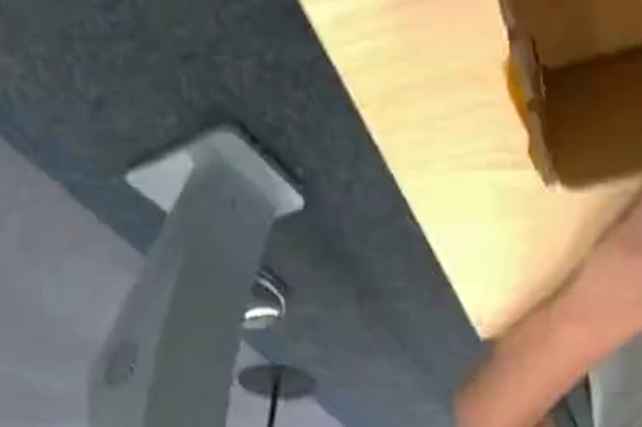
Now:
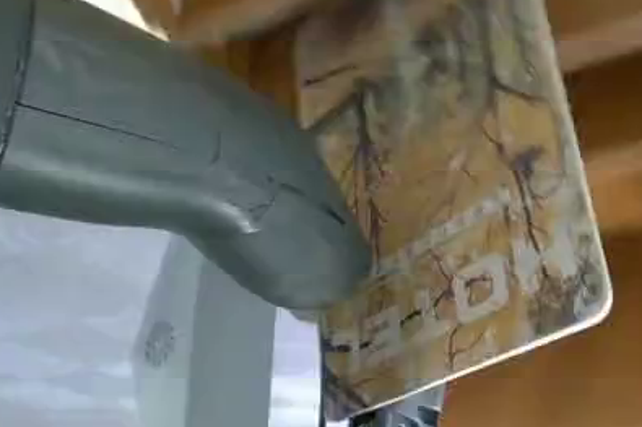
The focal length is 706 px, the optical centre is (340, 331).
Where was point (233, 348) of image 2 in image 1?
[197, 369]
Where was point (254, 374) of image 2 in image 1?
[215, 399]
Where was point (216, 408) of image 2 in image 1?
[175, 426]
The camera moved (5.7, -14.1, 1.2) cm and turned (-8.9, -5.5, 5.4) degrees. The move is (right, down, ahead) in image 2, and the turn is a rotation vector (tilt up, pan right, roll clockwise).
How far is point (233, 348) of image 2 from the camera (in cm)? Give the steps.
Match in image 1: (197, 369)
Lens distortion: small
Without the rotation = (197, 369) rotated by (8.9, 5.5, -5.4) degrees = (265, 269)
Parallax in y = 269 - 348 = -79 px
Pixels from centre = 269 - 331 = -62 px
Depth = (focal length · move down - pixels from centre · move ahead) / parallax = (706 · (-14.1) - (-62) · 1.2) / (-79) = (-9954.6 - (-74.4)) / (-79) = -9880.2 / (-79) = 125.1 cm
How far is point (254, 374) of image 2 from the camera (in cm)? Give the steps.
Match in image 1: (215, 399)
Lens distortion: small
Without the rotation = (215, 399) rotated by (8.9, 5.5, -5.4) degrees = (286, 297)
Parallax in y = 297 - 374 = -77 px
Pixels from centre = 297 - 331 = -34 px
Depth = (focal length · move down - pixels from centre · move ahead) / parallax = (706 · (-14.1) - (-34) · 1.2) / (-77) = (-9954.6 - (-40.8)) / (-77) = -9913.8 / (-77) = 128.8 cm
